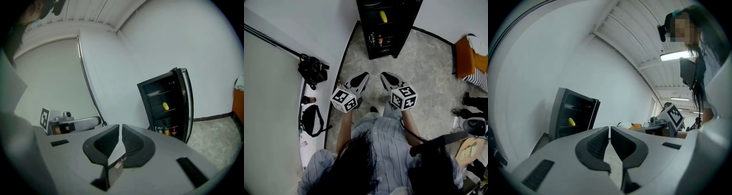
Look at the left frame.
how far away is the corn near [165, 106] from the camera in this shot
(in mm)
About 572 mm from the camera.

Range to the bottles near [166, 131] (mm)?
It's roughly 541 mm from the lens.

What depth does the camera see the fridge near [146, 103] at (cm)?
Roughly 54.4 cm.

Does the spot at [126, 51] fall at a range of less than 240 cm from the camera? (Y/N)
Y

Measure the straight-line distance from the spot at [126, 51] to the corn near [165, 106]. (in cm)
About 147.1 cm, straight-line.

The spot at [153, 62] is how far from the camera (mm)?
Its depth is about 947 mm.

